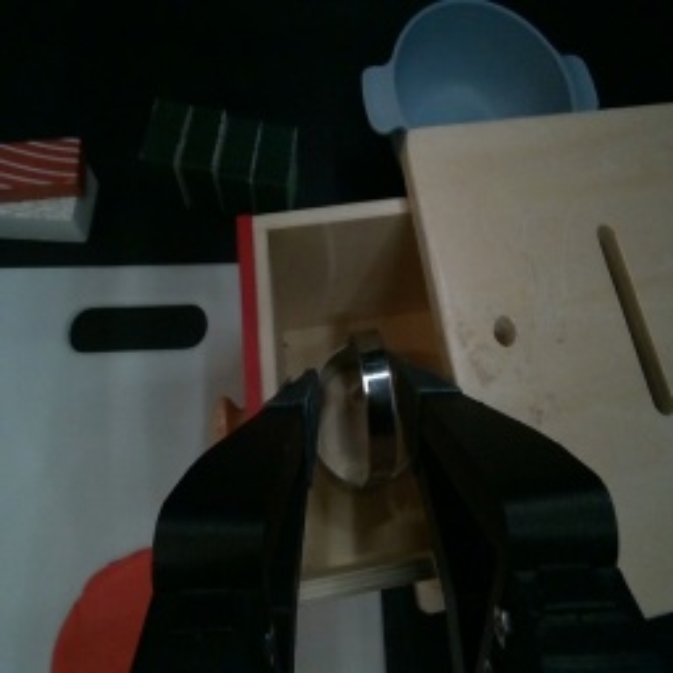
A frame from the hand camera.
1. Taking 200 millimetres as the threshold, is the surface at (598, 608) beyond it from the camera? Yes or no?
No.
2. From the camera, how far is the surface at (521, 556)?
7.1 centimetres.
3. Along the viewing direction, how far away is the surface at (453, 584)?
10.2 centimetres.
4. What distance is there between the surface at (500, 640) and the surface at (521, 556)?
1.4 centimetres.
